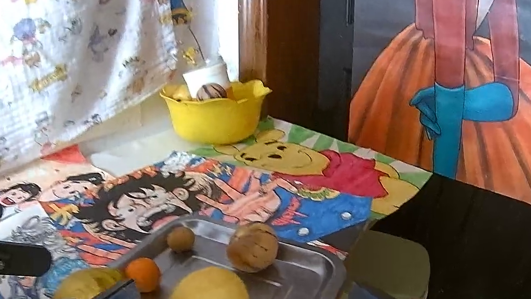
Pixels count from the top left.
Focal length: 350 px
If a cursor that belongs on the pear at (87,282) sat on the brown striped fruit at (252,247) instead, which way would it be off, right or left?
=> right
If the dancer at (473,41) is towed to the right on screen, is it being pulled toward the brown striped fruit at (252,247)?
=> no
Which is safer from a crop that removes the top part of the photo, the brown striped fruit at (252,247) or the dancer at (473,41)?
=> the brown striped fruit
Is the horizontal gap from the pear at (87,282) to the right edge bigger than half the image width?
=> yes
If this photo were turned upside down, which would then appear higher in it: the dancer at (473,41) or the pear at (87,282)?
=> the pear
